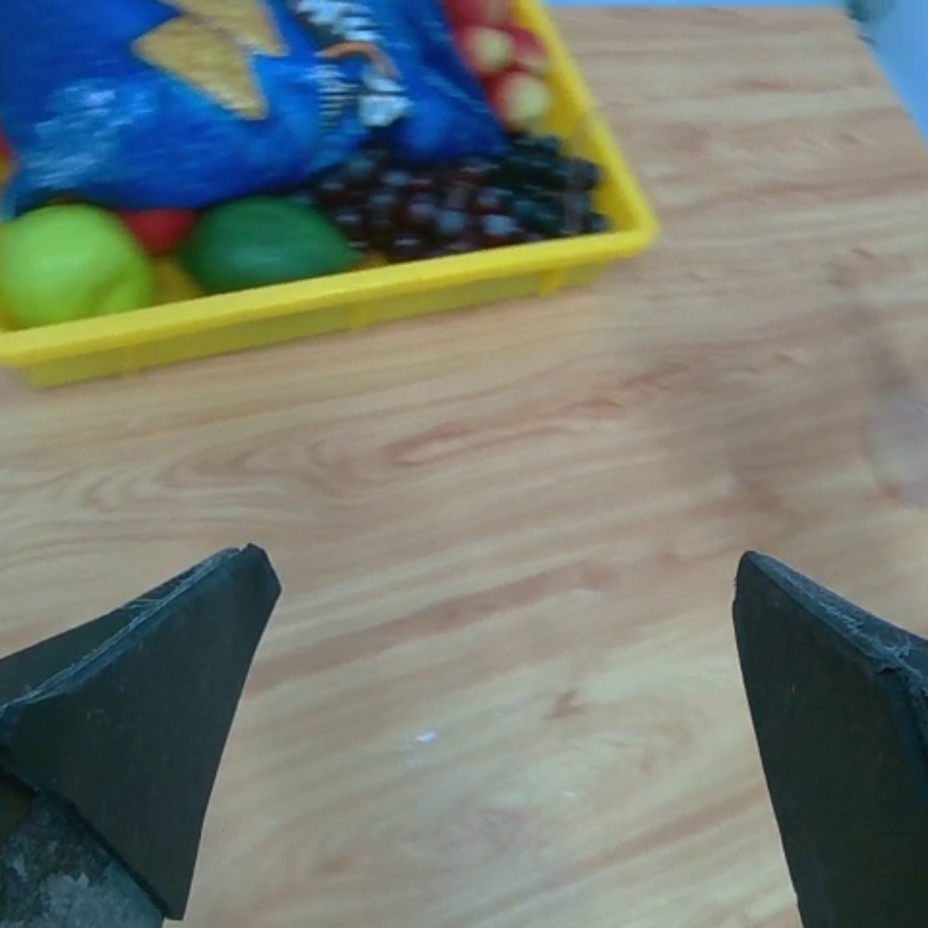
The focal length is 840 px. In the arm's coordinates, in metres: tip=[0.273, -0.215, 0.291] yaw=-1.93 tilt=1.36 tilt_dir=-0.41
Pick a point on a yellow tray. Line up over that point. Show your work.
Yellow tray: at (198, 327)
Where the gripper would land: (335, 767)
Offset right in the image ≈ -0.091 m
Offset up in the image ≈ 0.190 m
Image right, in the arm's axes = (cos(yaw), sin(yaw)) = (cos(-1.93), sin(-1.93)) = (-0.352, -0.936)
Image up, in the arm's axes = (-sin(yaw), cos(yaw)) = (0.936, -0.352)
Move = offset right × image right + offset up × image up = -0.091 × (-0.352, -0.936) + 0.190 × (0.936, -0.352) = (0.210, 0.018) m
New position = tip + move = (0.273, -0.215) + (0.210, 0.018) = (0.483, -0.197) m
Distance to move = √(0.210² + 0.018²) = 0.211 m
Already lined up (within 0.02 m)? 0.211 ≥ 0.02, so no
